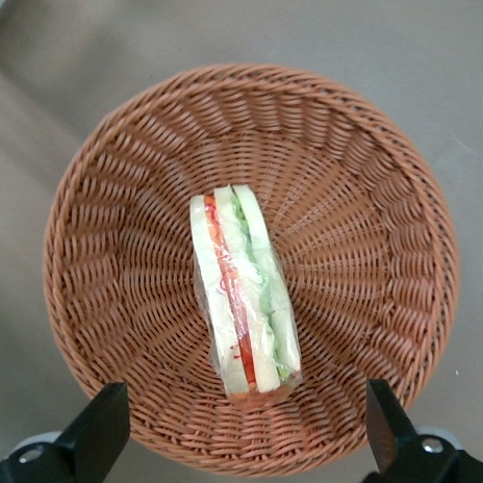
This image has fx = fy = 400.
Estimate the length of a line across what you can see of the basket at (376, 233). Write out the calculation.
Real size ≈ 29.1 cm
Opposite edges: (43, 270), (457, 270)
Size in the image = 457 − 43 = 414 px
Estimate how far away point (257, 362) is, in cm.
22.0
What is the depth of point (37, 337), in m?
0.353
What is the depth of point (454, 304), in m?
0.276
